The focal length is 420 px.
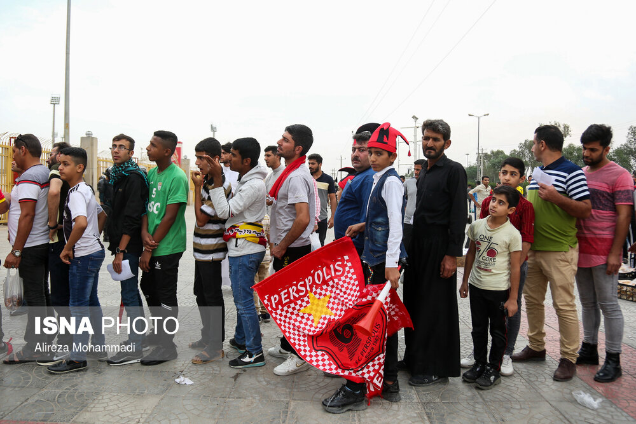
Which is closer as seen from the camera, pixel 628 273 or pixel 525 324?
pixel 525 324

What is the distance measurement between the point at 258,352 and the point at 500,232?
2.24 meters

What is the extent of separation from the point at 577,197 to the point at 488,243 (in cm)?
82

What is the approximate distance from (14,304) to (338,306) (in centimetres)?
297

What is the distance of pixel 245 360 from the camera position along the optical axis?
360 cm

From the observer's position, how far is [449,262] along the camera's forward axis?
321 centimetres

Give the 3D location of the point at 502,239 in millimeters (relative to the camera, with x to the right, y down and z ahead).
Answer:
(1450, 215, 3307)

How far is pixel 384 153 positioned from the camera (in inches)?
124

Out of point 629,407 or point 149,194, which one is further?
point 149,194

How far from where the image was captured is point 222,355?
382 cm

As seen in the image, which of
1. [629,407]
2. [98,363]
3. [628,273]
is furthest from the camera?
[628,273]

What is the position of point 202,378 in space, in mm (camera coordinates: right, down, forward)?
(-926, 1337, 3381)

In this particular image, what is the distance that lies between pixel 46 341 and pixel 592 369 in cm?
478

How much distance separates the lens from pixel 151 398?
3045 mm

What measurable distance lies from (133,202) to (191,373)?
153 cm

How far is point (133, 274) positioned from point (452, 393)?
2.87 metres

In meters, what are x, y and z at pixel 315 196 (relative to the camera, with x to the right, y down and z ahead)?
(-0.03, -0.14, 3.76)

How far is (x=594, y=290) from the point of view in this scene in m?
3.64

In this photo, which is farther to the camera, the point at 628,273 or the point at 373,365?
the point at 628,273

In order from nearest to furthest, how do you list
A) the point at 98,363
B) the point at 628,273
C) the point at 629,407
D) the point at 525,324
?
1. the point at 629,407
2. the point at 98,363
3. the point at 525,324
4. the point at 628,273

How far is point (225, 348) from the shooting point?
13.4 ft

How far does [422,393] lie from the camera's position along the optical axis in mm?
3178

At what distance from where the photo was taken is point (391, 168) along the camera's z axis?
3234mm
